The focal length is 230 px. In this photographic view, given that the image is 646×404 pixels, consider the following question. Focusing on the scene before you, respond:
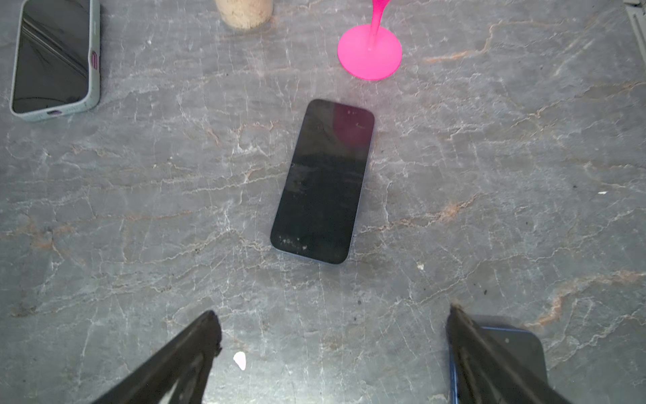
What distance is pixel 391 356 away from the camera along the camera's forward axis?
0.183 metres

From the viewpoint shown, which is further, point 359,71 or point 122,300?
point 359,71

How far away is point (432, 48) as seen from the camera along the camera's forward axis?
27.1 centimetres

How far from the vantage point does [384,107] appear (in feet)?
0.809

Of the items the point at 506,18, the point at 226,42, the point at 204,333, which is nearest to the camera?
the point at 204,333

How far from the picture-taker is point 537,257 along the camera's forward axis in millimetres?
209

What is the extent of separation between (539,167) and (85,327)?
16.87 inches

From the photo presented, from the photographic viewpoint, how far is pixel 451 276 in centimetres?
20.1

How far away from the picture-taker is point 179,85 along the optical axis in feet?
0.802

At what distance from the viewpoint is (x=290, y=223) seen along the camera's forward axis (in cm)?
20.1

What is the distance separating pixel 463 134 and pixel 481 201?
0.227 feet

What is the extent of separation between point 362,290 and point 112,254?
0.217m

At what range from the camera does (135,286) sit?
0.622 feet

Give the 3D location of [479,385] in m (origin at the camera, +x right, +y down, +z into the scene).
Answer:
(0.048, 0.058, 0.074)

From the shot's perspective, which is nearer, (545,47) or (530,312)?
(530,312)

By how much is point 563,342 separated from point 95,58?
51.2cm

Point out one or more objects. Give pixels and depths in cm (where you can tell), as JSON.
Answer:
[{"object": "pale case", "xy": [54, 59]}, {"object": "bare black phone", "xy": [323, 180], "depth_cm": 21.2}]

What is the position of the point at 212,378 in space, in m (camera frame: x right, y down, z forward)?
(-0.091, 0.132, 0.174)
